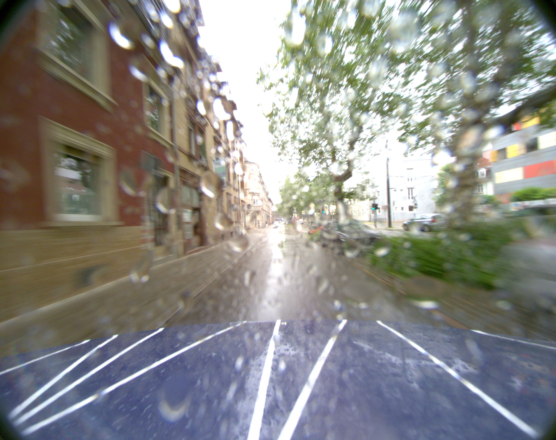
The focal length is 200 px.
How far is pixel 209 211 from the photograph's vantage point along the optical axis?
12.0 meters

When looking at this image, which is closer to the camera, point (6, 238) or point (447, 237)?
point (6, 238)

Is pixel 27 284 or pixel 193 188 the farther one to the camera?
pixel 193 188

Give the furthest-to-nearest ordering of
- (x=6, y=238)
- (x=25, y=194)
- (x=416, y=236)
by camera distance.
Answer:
(x=416, y=236)
(x=25, y=194)
(x=6, y=238)

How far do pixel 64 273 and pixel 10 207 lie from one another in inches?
57.8

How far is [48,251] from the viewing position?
3.71 meters

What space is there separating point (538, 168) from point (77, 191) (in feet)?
119

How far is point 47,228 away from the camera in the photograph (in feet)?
12.1

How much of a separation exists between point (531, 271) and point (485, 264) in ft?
2.00

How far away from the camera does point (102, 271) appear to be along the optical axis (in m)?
4.73

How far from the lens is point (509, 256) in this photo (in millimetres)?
4087

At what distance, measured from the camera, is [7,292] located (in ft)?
10.2

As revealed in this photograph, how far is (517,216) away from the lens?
18.6 m

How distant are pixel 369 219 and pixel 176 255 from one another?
5038 centimetres

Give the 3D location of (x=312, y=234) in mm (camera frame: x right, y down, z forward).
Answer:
(3056, 1158, 17699)

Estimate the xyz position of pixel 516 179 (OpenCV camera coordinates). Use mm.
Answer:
(27407, -4877, 22513)

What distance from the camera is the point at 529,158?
71.7ft

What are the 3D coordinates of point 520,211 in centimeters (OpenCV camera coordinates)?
(2270, -103, 1839)

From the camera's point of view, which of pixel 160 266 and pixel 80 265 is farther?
pixel 160 266

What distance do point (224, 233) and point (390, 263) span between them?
12.2 metres

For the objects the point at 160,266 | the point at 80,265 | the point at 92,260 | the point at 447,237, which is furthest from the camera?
the point at 160,266

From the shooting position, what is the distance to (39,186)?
11.8 feet

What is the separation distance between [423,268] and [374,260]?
3.00 metres
